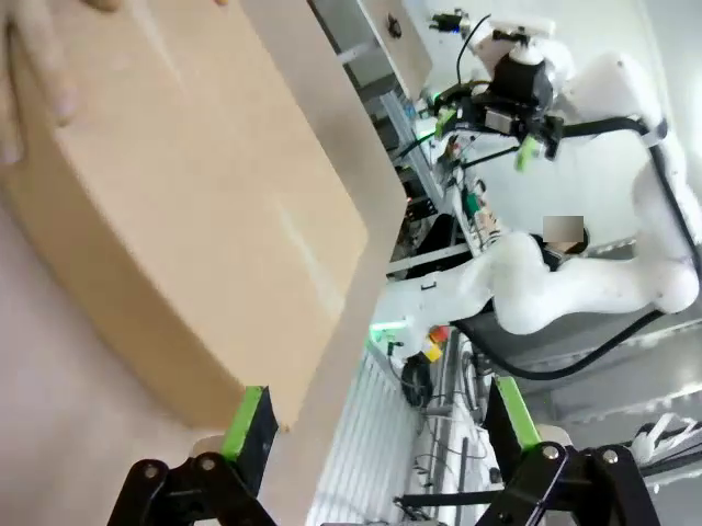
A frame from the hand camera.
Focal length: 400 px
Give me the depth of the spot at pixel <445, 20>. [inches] 79.5 inches.
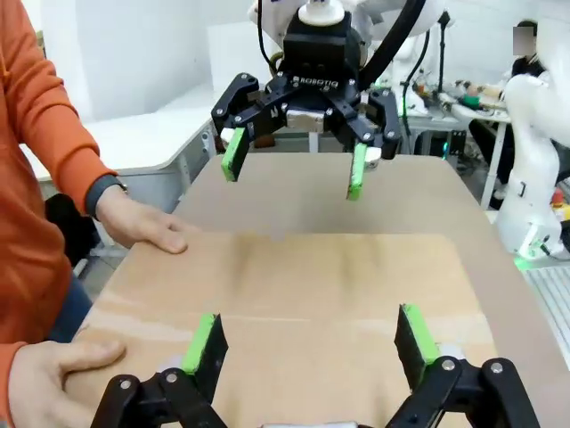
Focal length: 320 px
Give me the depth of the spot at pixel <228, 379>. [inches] 8.0 inches.
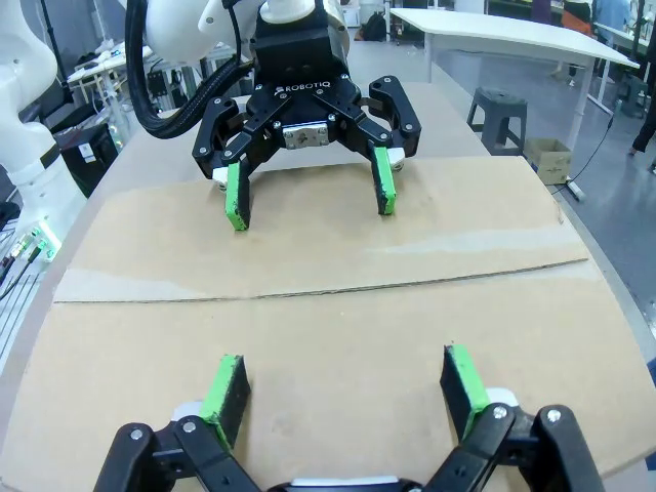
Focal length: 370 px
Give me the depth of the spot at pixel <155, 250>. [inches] 8.0 inches.
